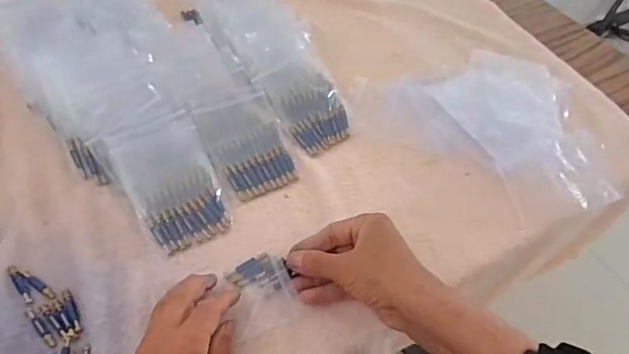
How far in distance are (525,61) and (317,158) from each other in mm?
301

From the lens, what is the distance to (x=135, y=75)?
485 millimetres

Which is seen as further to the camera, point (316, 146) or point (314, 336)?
point (316, 146)

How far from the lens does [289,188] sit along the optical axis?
1.604 ft

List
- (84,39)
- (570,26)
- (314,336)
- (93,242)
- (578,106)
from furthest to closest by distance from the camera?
(570,26) > (578,106) > (84,39) > (93,242) > (314,336)

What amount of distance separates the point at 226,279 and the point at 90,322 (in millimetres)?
109

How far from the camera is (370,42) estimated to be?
2.016 feet

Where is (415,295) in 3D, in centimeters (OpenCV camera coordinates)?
(6.8, 8.1, 34.1)

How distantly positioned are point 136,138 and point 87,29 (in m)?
0.16

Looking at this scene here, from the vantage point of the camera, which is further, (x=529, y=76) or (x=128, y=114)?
(x=529, y=76)

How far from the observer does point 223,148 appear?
1.630ft

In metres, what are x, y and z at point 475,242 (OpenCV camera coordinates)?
(0.148, 0.060, 0.463)

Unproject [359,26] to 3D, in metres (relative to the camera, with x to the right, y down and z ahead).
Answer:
(0.056, -0.185, 0.620)

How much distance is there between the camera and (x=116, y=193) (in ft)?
1.57

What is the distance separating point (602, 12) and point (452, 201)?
1.84m

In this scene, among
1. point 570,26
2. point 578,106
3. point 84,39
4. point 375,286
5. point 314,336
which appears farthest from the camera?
point 570,26

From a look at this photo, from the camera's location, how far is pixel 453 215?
0.48 m

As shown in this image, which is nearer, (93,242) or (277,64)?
(93,242)

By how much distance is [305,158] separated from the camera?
50.9cm

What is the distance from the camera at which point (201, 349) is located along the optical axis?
332mm

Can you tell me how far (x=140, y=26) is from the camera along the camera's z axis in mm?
542

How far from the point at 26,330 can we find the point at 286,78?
33.1cm

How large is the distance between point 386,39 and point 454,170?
0.20m
